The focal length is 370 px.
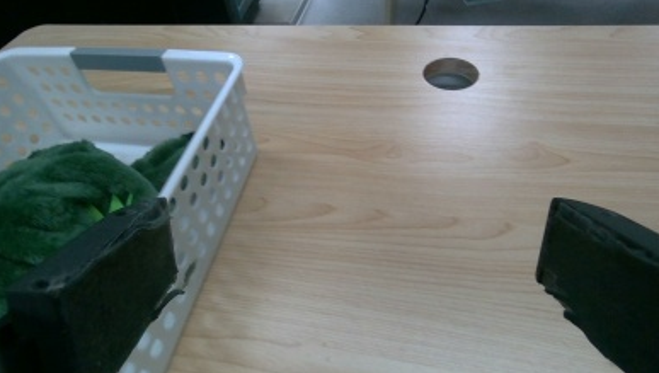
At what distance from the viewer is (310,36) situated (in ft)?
1.33

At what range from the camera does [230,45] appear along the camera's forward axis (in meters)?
0.41

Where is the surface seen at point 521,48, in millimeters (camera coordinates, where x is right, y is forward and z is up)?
(184, 356, 132)

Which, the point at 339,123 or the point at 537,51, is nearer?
the point at 339,123

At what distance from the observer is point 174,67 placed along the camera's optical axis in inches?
10.20

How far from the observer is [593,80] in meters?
0.32

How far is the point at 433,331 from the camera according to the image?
20.6 centimetres

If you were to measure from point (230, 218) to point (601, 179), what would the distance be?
0.26m

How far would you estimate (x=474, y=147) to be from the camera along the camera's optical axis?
285mm

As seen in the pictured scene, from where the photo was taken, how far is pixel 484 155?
28.0cm

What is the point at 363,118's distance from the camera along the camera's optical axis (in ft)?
1.04

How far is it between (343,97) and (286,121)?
0.06 metres

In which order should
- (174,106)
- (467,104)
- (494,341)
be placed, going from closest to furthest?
(494,341) < (174,106) < (467,104)

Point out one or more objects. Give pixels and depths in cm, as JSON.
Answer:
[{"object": "towel", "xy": [40, 206], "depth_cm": 20.4}]

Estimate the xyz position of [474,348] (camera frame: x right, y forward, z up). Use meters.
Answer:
(0.078, 0.199, -0.087)

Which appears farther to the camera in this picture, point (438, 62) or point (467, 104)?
point (438, 62)

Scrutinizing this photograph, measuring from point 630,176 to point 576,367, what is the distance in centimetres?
14.5

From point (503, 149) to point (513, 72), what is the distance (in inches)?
3.91
